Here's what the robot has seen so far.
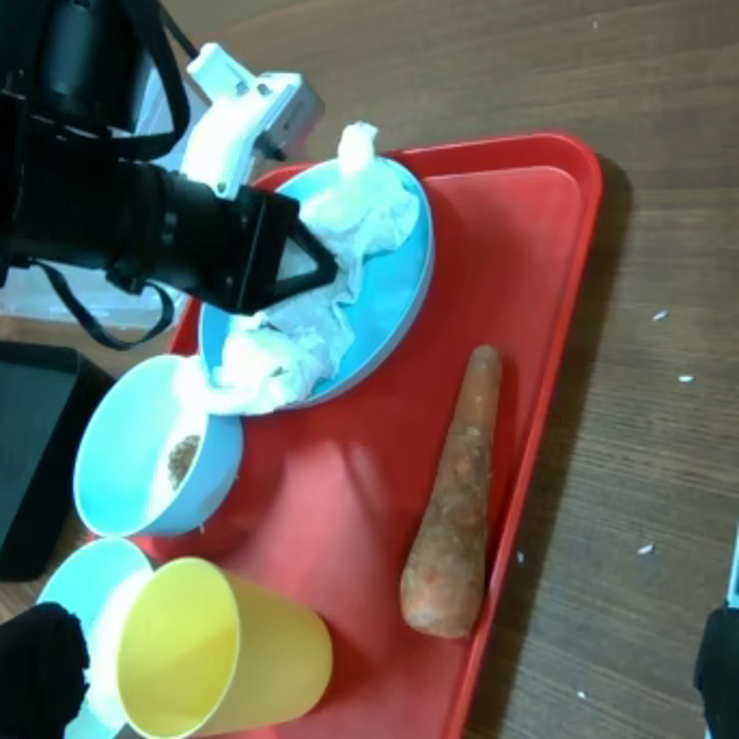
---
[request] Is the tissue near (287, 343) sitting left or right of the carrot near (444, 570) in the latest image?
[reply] left
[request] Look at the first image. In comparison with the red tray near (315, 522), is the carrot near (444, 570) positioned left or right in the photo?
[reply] right
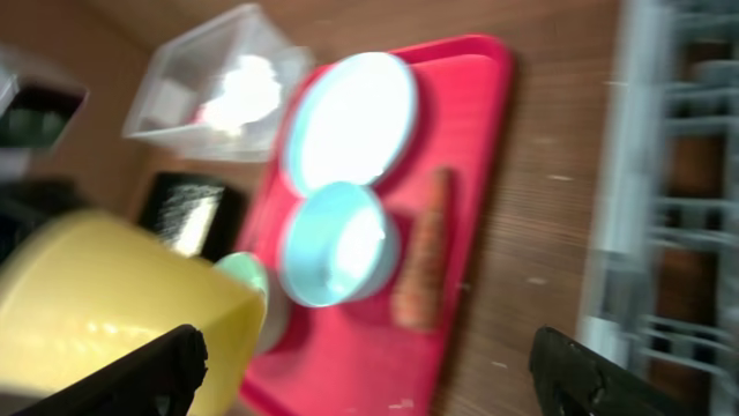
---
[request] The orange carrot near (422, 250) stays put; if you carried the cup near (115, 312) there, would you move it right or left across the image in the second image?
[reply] right
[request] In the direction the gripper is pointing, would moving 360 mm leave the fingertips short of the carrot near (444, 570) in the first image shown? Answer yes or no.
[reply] No
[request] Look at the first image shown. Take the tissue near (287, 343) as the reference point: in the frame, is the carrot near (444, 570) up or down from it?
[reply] down
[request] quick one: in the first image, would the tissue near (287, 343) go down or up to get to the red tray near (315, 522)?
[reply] down
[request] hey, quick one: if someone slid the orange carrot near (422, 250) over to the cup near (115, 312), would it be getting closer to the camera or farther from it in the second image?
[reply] closer
